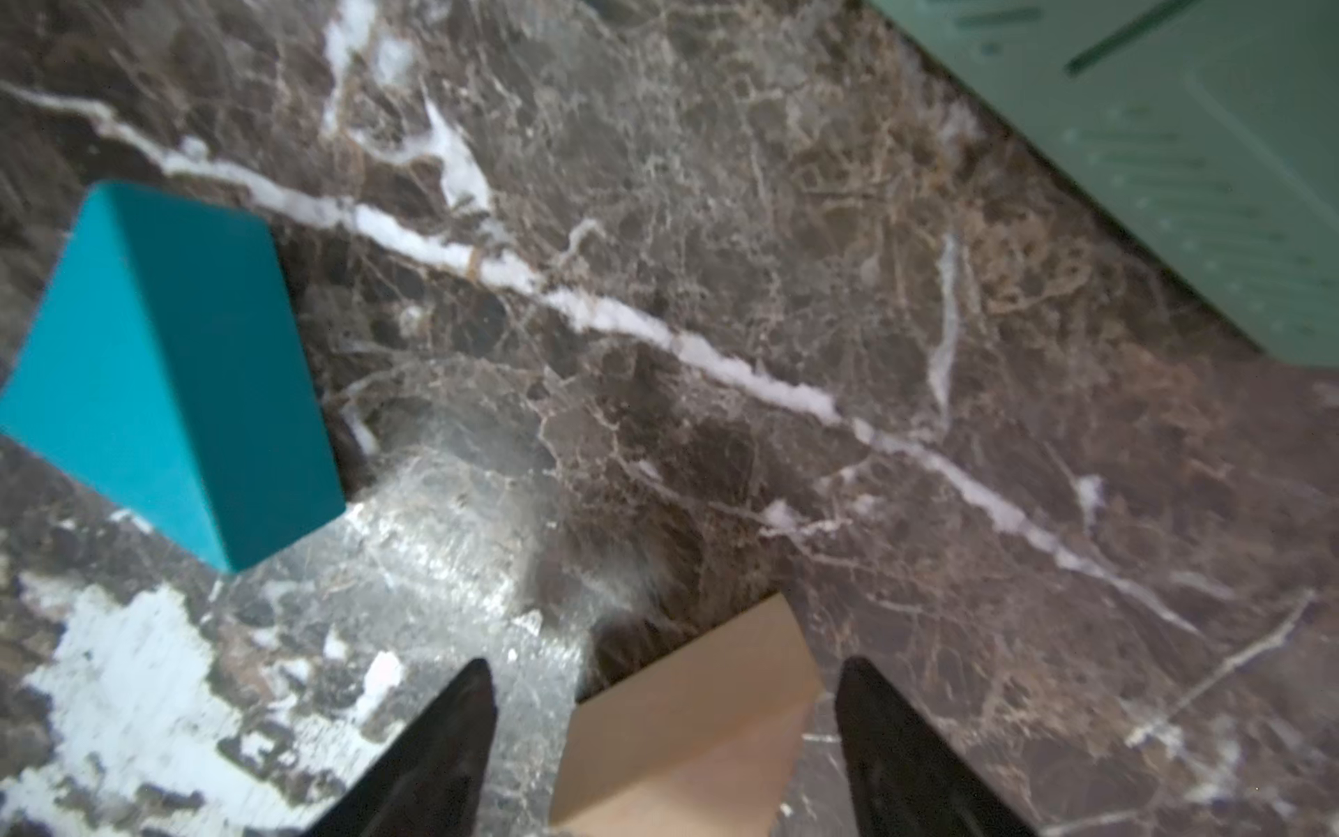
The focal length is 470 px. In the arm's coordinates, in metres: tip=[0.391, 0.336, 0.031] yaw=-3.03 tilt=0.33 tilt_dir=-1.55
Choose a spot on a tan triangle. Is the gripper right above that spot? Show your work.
Tan triangle: at (688, 739)
Where the gripper would land: (665, 649)
Offset right in the image: about 0.004 m
Offset up in the image: about -0.006 m
Image right, in the arm's axes = (cos(yaw), sin(yaw)) = (cos(-3.03), sin(-3.03)) = (-0.994, -0.111)
Image up, in the arm's axes = (-sin(yaw), cos(yaw)) = (0.111, -0.994)
Move = offset right * image right + offset up * image up = 0.004 * (-0.994, -0.111) + (-0.006) * (0.111, -0.994) = (-0.005, 0.006) m
Goal = tip + move = (0.391, 0.336) + (-0.005, 0.006) = (0.386, 0.342) m
Length of the move = sqrt((-0.005)^2 + 0.006^2) = 0.008 m
Lined up (within 0.02 m)? 0.008 < 0.02, so yes
